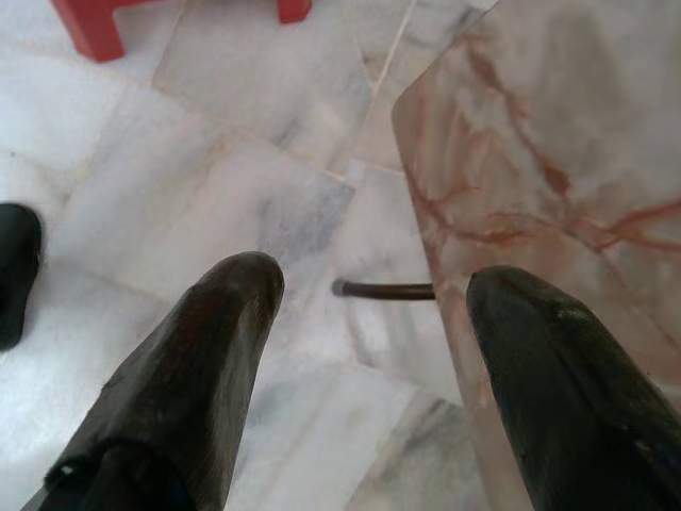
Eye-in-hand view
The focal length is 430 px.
The spot at (152, 55) from the spot at (200, 158), distance? [centimeters] Number only.
=> 16.0
Work out how far the spot at (673, 198) is from the camera's viewpoint. [centimeters] Number only.
=> 19.9
Is the spot at (659, 365) or is the spot at (152, 55) the farther one from the camera?
=> spot at (152, 55)
Please tell me the depth of the spot at (311, 290) as seen from the camera. [centimeters] Number only.
=> 66.8
Give me the depth of the spot at (200, 158). [centimeters] Number only.
=> 63.1
What distance separates the spot at (85, 46) from the spot at (311, 290)? [centimeters] Number only.
=> 45.7
